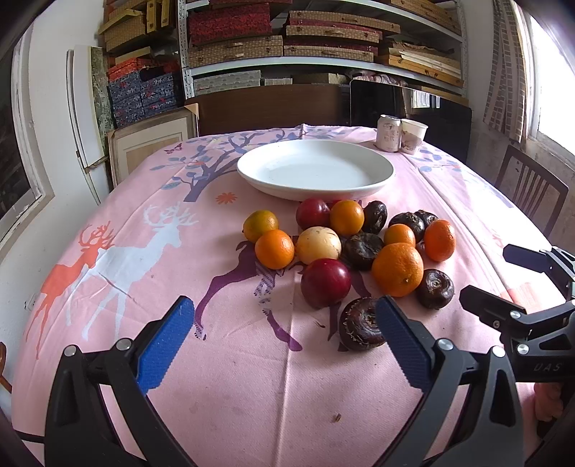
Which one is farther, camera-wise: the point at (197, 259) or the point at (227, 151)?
point at (227, 151)
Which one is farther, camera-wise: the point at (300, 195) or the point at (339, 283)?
point at (300, 195)
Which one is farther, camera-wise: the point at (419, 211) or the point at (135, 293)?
point at (419, 211)
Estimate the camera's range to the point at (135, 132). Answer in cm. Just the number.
100.4
